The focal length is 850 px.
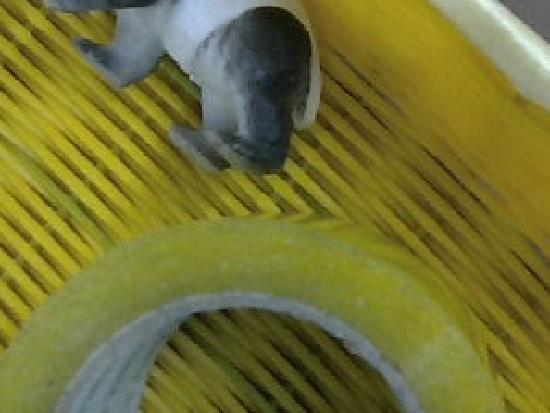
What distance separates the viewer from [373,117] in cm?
22.2

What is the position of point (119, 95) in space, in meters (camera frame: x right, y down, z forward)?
(-0.041, -0.030, 0.234)

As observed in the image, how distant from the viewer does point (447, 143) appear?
0.700ft

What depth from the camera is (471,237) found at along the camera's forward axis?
0.714 ft

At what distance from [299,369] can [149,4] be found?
3.91 inches

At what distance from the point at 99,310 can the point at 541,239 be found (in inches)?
4.22

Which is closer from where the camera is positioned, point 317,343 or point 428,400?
point 428,400

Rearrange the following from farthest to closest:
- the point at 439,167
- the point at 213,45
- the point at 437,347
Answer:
the point at 439,167, the point at 213,45, the point at 437,347

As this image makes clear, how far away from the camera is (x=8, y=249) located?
24.2 cm

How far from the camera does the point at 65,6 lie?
20.0 centimetres

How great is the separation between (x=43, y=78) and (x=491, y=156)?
4.76 inches

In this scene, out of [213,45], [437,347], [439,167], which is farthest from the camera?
[439,167]

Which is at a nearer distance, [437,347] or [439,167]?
[437,347]

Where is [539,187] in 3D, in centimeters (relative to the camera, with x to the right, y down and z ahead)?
(5.9, -0.4, 18.7)

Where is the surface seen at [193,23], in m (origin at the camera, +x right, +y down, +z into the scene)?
(-0.019, -0.043, 0.199)

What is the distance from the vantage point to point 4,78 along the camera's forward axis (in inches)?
9.28

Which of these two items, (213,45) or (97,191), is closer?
(213,45)

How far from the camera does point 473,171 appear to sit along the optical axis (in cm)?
21.4

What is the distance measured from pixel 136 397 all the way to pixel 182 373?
1.3 centimetres

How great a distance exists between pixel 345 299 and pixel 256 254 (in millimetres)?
19

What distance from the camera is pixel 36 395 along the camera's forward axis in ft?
0.594

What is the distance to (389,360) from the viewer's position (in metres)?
0.167
